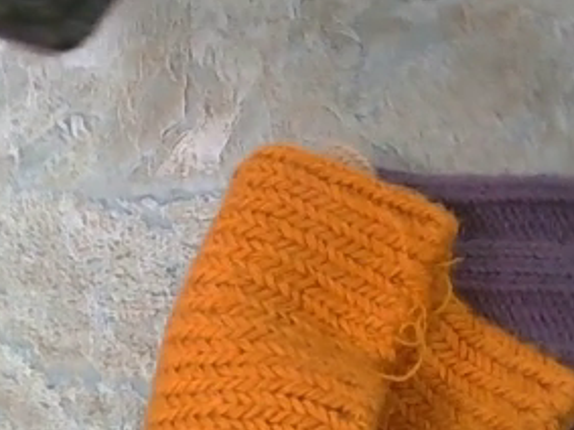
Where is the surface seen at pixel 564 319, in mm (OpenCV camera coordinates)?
(38, 14, 111)

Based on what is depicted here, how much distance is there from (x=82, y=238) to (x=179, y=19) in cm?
5.0

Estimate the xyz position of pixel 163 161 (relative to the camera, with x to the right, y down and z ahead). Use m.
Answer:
(-0.023, -0.010, 0.146)

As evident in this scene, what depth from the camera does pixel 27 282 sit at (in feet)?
0.468

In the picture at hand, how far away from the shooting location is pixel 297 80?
14.6 centimetres

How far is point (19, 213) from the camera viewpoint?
5.96 inches

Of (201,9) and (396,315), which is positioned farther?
(201,9)

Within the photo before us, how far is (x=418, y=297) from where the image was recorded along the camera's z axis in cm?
9.7

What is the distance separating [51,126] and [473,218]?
86mm

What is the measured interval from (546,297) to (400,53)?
0.168 ft

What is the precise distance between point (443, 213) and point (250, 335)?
0.096 feet

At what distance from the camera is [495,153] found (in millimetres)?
127

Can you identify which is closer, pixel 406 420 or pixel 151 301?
pixel 406 420

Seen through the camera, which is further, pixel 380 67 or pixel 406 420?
pixel 380 67

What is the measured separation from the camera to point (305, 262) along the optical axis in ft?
0.318

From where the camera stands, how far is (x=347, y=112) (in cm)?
13.9

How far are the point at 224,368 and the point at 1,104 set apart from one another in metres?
0.106

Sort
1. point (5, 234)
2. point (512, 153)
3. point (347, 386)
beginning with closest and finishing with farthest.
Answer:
point (347, 386)
point (512, 153)
point (5, 234)

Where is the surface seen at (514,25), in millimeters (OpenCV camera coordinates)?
(37, -30, 137)

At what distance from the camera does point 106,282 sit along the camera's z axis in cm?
13.7

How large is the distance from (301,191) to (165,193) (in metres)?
0.047

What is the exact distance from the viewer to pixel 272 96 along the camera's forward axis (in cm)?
14.6

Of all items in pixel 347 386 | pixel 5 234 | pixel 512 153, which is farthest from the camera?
pixel 5 234
